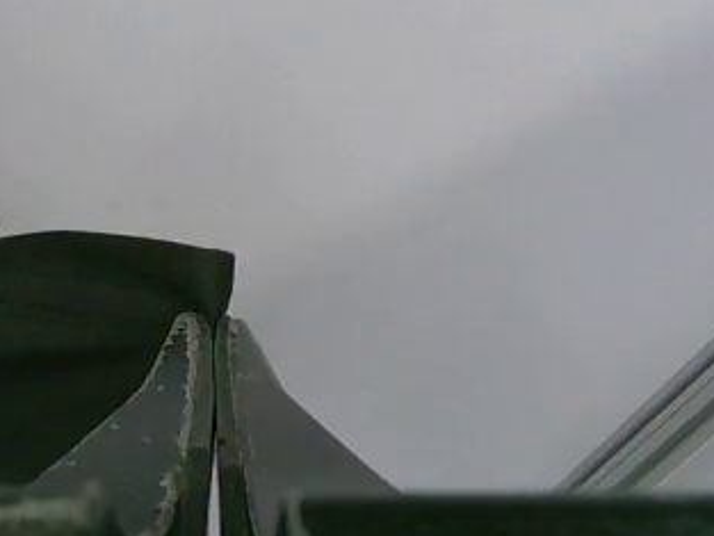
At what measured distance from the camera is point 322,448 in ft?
0.31

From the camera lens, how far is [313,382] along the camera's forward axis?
64.2 centimetres

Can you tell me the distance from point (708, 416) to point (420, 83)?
0.28 meters

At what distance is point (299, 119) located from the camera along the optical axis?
1.721 feet

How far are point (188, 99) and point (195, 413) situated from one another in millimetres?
446

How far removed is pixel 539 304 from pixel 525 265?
0.03 metres

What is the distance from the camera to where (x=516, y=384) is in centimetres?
62.4

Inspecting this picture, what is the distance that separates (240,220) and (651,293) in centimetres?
25.3

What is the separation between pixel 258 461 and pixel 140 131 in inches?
18.85

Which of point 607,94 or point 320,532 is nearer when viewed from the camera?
point 320,532

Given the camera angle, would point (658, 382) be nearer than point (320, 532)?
No

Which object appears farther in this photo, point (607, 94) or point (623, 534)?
point (607, 94)

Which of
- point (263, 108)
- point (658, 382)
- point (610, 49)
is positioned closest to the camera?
point (610, 49)

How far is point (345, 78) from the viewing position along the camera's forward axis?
0.51 m

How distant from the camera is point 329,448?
0.307 ft

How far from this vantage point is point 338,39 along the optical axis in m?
0.49

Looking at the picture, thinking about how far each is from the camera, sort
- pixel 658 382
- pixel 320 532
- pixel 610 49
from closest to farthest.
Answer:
pixel 320 532, pixel 610 49, pixel 658 382

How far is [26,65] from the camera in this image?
1.700 ft

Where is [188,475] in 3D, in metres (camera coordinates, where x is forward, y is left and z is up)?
(0.084, 0.016, -0.020)

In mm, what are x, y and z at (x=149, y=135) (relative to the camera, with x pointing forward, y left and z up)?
(539, 129, 82)

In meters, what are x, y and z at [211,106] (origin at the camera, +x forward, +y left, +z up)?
(0.524, 0.088, 0.097)

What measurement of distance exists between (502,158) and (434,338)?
0.460 feet

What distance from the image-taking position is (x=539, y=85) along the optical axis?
49.9 cm
